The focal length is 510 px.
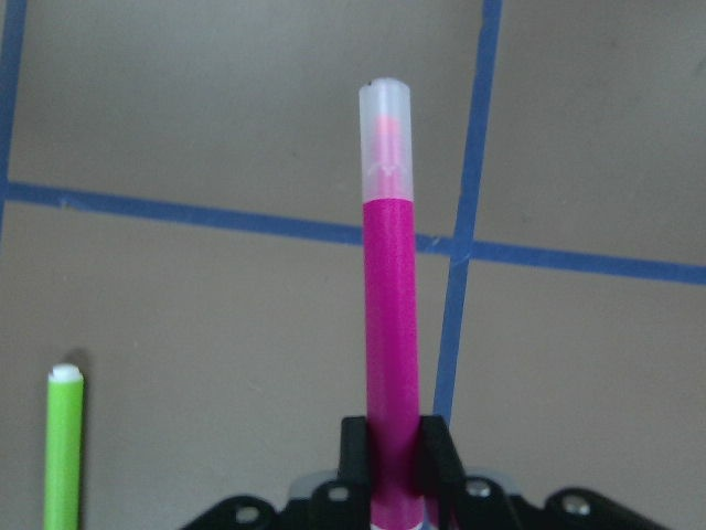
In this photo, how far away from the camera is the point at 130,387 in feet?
0.990

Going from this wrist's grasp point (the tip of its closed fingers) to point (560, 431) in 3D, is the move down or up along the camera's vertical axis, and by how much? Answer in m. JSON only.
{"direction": "down", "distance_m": 0.041}

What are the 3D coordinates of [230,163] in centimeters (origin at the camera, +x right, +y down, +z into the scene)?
(-7.2, -5.8, 29.4)

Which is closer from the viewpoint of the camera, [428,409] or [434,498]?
[434,498]

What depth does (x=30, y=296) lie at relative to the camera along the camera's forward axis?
29.8 cm

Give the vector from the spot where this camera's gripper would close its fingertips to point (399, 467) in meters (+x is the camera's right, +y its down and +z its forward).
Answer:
(0.001, 0.000, -0.014)

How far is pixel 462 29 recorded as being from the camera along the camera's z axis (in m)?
0.289

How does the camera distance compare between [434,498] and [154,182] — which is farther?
[154,182]

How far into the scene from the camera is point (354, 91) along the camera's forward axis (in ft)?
0.956

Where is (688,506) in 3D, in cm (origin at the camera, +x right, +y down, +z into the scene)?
(20.3, 14.6, 30.9)

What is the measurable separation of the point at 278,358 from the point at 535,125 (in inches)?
7.87

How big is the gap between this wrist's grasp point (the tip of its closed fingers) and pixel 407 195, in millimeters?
80

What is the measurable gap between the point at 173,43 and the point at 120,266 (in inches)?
5.14

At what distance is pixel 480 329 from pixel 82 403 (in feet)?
0.783

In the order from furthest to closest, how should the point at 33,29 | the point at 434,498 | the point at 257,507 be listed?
the point at 33,29, the point at 434,498, the point at 257,507

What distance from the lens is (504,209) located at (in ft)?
0.970

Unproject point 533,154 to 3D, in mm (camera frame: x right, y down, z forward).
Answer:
(102, -64, 294)

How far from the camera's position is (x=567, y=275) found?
298 millimetres

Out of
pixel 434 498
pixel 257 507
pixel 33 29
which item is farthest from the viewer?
pixel 33 29

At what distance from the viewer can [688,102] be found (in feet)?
0.959

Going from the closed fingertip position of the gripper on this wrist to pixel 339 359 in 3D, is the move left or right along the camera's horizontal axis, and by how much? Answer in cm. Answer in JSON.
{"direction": "left", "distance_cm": 2.1}

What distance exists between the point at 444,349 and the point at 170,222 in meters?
0.175

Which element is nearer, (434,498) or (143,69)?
(434,498)

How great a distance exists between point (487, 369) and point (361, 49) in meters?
0.198

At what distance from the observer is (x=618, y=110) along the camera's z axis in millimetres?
292

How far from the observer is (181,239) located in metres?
0.296

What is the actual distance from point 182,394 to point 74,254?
0.337 feet
